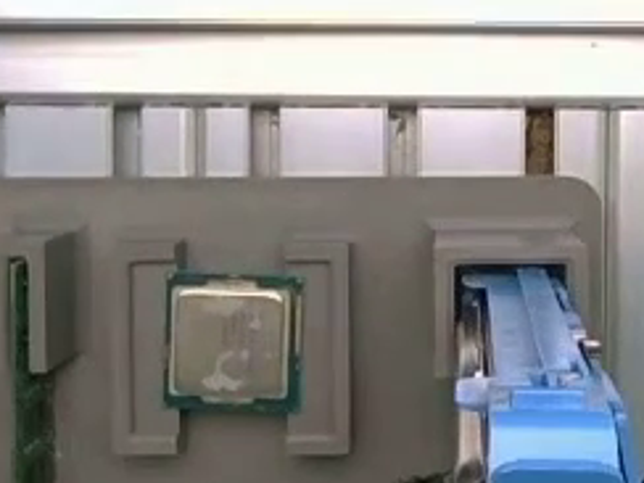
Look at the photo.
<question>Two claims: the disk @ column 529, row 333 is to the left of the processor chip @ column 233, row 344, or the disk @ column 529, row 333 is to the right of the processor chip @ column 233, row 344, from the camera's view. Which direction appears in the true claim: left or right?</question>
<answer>Right</answer>
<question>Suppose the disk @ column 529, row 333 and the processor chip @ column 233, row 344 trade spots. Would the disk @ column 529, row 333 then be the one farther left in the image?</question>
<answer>Yes</answer>
